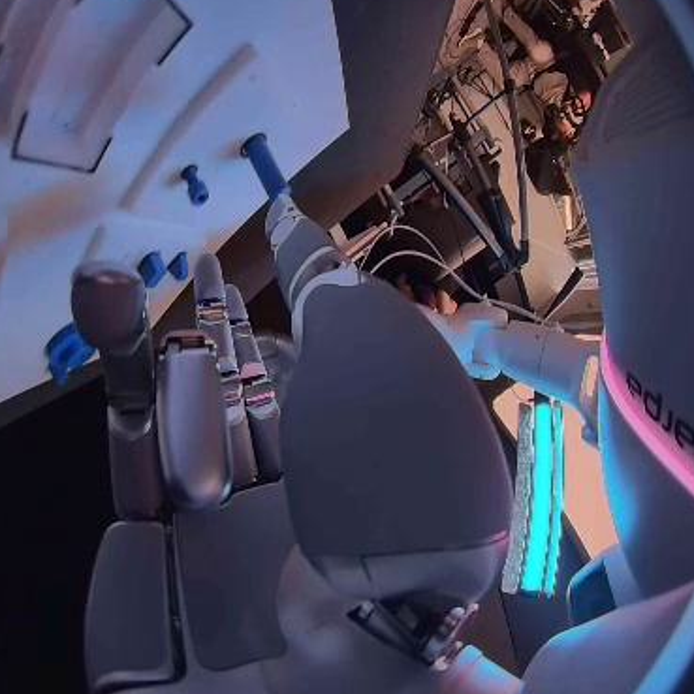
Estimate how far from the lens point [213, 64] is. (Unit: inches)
roughly 3.3 inches

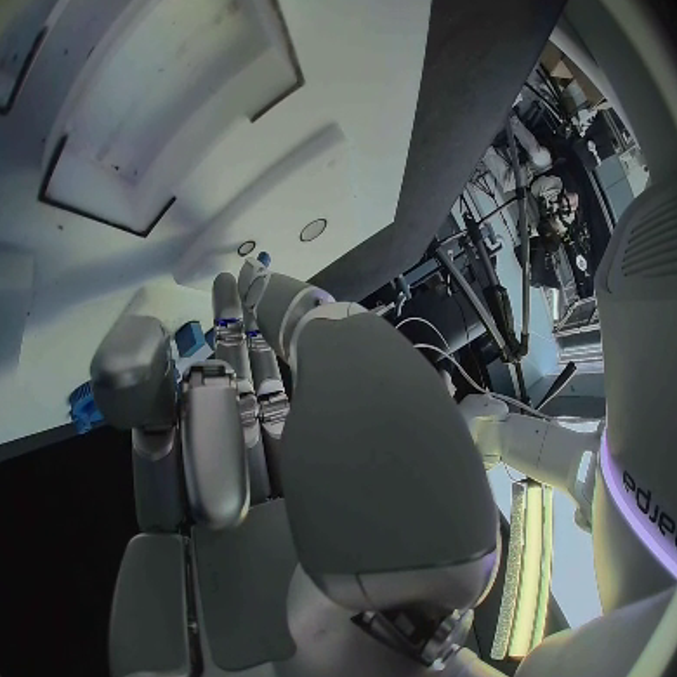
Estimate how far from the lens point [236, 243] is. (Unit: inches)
roughly 5.0 inches

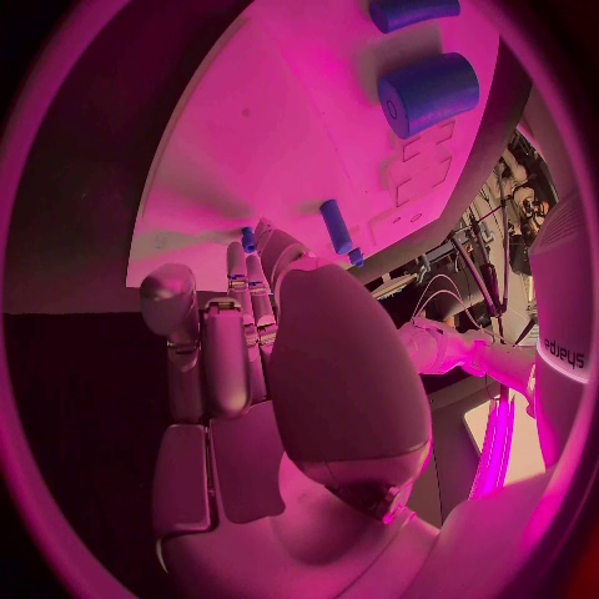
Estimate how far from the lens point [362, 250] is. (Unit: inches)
roughly 11.5 inches

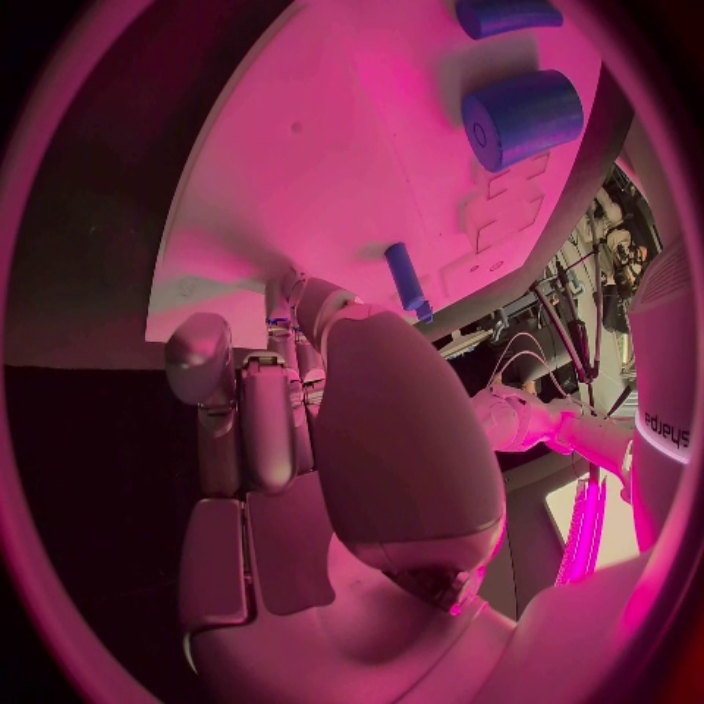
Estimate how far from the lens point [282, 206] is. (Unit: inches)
roughly 3.6 inches

